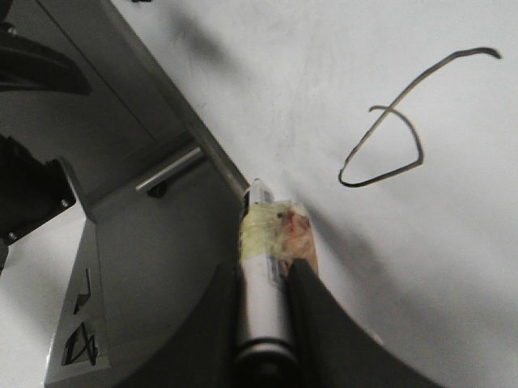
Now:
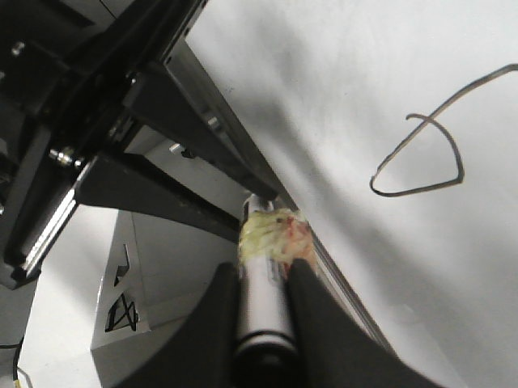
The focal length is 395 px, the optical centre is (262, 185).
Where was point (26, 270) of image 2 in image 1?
out of view
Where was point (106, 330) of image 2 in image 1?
[62, 364]
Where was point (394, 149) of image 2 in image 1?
[360, 140]
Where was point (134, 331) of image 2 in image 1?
[94, 365]
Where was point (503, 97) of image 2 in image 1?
[452, 82]
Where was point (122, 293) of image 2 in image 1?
[82, 322]
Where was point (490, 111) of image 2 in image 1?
[442, 95]
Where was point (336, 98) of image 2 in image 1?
[305, 100]
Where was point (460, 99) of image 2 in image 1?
[415, 88]
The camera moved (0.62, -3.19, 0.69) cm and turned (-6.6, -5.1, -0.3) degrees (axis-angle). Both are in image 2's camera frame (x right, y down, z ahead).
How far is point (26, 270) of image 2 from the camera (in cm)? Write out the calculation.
In image 1: out of view, so can't triangulate
Depth by eye ≈ 17.0 cm
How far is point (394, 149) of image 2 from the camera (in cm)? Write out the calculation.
In image 1: (360, 140)
Lens distortion: small
Corrected for the turn = (360, 140) rotated by (6.6, 5.1, 0.3) degrees = (401, 92)
Shift in y = 92 - 149 = -57 px
Pixels from centre = 92 - 185 = -93 px
Depth = (focal length * move down - pixels from centre * move ahead) / shift = (395 * (-3.19) - (-93) * 0.69) / (-57) = (-1260.05 - (-64.17)) / (-57) = -1195.88 / (-57) = 21.0 cm
